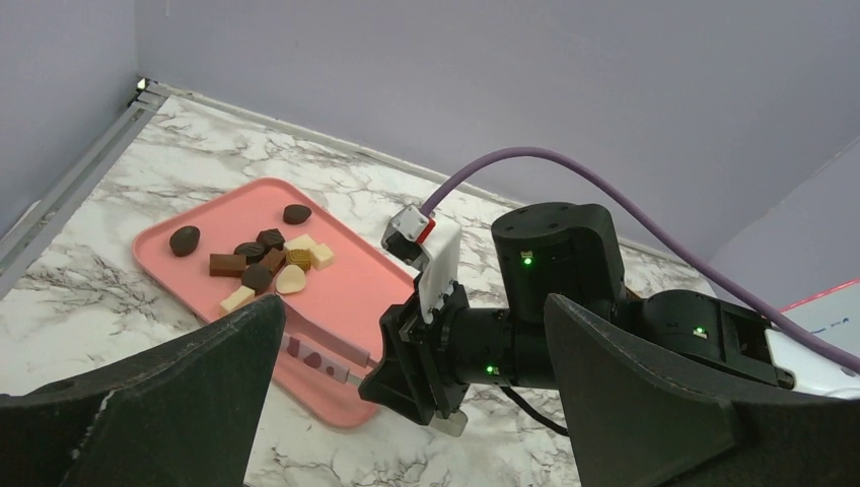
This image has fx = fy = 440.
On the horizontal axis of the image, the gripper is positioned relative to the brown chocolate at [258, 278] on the right.
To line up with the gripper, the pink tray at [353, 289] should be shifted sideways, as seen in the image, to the right.
